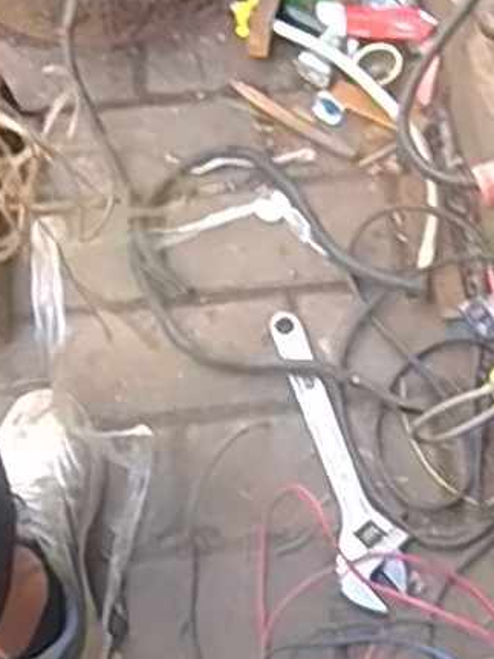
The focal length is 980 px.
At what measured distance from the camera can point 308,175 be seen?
1.056 metres

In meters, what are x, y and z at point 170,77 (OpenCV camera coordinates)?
(-0.088, -0.293, 1.128)

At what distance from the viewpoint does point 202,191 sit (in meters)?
1.053

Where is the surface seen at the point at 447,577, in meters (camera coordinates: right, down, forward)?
(0.178, 0.219, 0.864)

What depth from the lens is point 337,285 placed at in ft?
3.251

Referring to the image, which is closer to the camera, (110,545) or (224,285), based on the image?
(110,545)

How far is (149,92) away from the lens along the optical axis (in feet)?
3.659

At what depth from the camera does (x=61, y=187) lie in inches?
40.71

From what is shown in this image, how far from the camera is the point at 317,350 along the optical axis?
3.146 ft

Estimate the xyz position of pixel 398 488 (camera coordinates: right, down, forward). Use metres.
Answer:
(0.140, 0.146, 0.900)

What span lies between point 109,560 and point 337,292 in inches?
13.42

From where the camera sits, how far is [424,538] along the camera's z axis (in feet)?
2.856

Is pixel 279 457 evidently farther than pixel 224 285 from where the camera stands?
No

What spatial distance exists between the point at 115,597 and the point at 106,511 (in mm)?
78

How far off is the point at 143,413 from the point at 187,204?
23.8 centimetres

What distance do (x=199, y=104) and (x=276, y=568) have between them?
0.521m

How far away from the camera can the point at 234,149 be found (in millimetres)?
1057

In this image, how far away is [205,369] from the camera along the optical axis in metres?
0.966

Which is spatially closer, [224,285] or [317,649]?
[317,649]

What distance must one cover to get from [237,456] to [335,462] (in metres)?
0.092

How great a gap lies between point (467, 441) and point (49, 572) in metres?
0.389
